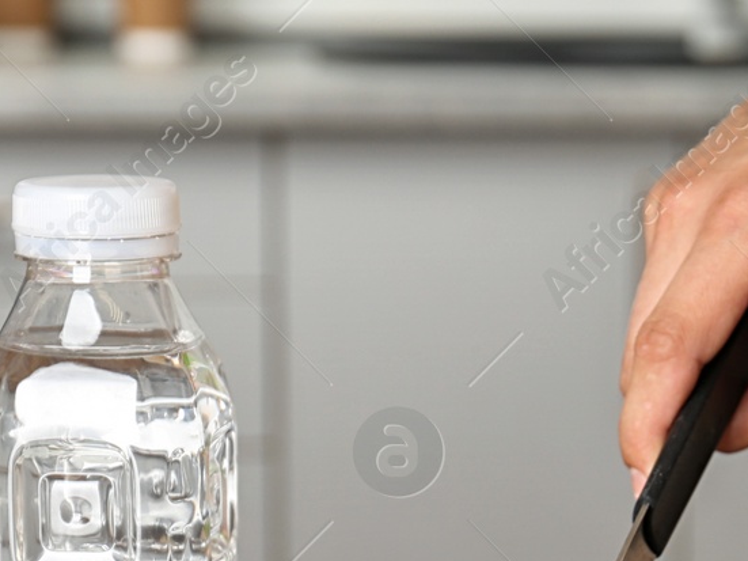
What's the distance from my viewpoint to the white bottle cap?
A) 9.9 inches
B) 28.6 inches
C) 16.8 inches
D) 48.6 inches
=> B)
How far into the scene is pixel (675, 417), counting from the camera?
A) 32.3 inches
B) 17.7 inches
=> A)
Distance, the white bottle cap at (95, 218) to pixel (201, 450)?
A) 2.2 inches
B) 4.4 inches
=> B)
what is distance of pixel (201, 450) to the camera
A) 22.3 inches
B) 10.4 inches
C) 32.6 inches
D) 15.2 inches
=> C)
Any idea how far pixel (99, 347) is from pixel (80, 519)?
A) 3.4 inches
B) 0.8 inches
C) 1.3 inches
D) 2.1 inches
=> D)
